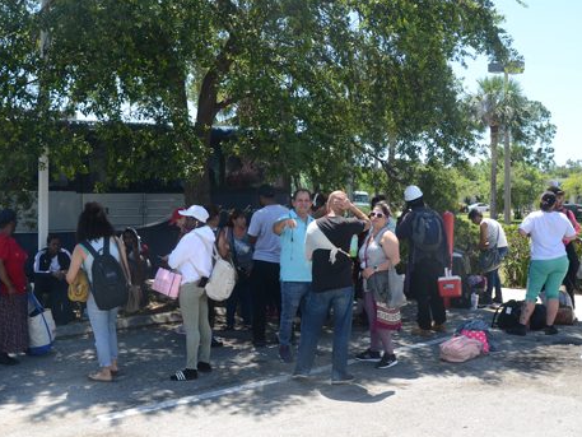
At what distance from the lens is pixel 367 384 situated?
22.6 feet

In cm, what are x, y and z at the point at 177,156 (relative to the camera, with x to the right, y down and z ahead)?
(-144, -79, 926)

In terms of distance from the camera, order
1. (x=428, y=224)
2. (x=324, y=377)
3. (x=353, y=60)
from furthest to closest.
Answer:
(x=353, y=60)
(x=428, y=224)
(x=324, y=377)

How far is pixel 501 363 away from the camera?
7703 millimetres

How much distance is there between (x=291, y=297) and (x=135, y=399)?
195cm

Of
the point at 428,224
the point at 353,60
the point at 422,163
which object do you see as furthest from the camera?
the point at 422,163

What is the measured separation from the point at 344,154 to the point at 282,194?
275 cm

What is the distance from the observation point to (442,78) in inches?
453

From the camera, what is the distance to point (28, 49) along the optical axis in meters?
8.77

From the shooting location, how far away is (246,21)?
9794 mm

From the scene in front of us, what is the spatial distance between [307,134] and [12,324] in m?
4.30

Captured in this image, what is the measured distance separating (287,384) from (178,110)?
426 centimetres

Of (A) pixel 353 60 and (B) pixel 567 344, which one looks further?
(A) pixel 353 60

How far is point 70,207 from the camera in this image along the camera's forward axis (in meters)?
12.9

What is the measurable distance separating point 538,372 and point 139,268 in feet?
18.3

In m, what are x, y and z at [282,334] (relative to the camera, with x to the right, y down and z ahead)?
(-0.09, 1.23, 7.74)

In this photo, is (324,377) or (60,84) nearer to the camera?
(324,377)

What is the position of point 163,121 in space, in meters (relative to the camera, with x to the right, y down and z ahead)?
(-1.68, -1.28, 9.62)

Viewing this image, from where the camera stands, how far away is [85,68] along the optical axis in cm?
870

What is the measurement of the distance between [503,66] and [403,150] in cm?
218

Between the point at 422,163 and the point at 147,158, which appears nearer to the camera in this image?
the point at 147,158

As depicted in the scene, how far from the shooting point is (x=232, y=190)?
14707 millimetres

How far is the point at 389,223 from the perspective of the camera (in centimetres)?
802
